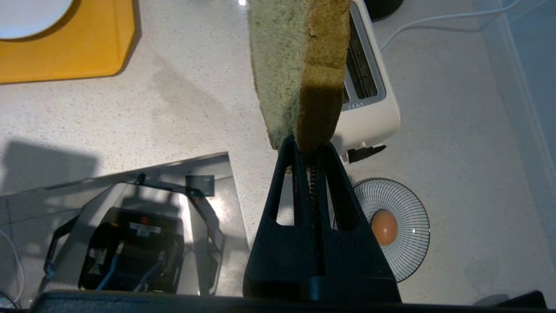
1. distance camera the surface at (445, 30)
Reply in plain English.
The surface at (445, 30) sits 57 centimetres from the camera.
2. Is the toaster at (369, 100) out past 70 centimetres from the camera? Return a boolean.
false
3. Work out how far the striped bowl at (408, 256) is from the toaster at (369, 100). Reply in plain English.
The toaster at (369, 100) lies at a distance from the striped bowl at (408, 256) of about 30 centimetres.
4. What distance separates the striped bowl at (408, 256) from the camera? Reply in plain English.
The estimated depth of the striped bowl at (408, 256) from the camera is 49 centimetres.
5. Estimate the distance from the camera to the surface at (534, 251). Reply in plain English.
The surface at (534, 251) has a depth from the camera of 54 centimetres.
6. How far is the surface at (471, 110) from me, looking through this camera? Reply in plain English.
The distance from the camera to the surface at (471, 110) comes out to 57 centimetres.
